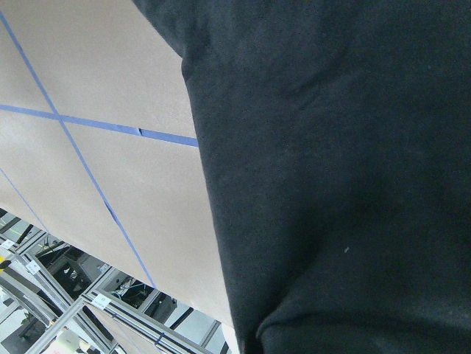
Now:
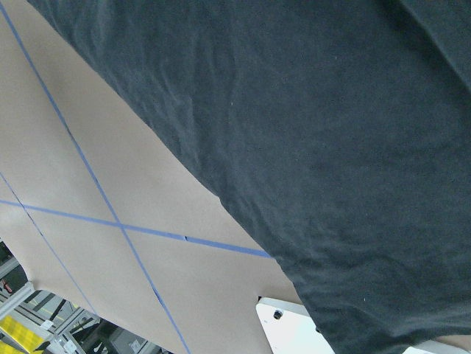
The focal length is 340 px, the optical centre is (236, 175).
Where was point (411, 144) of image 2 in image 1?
out of view
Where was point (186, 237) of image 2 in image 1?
[141, 130]
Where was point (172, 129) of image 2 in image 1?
out of view
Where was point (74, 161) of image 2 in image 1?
out of view
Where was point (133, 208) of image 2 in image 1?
[71, 89]
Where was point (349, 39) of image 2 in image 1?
out of view
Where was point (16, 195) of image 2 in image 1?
out of view
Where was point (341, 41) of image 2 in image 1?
out of view
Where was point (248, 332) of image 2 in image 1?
[216, 255]
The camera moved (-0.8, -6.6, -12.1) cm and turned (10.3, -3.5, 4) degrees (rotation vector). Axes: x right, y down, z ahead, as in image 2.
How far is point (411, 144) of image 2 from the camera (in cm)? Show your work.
Same point in image 1: out of view, so can't triangulate
Depth by eye ≈ 25.2 cm
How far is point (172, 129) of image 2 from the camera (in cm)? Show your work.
Same point in image 1: out of view, so can't triangulate
Depth by eye ≈ 38.2 cm
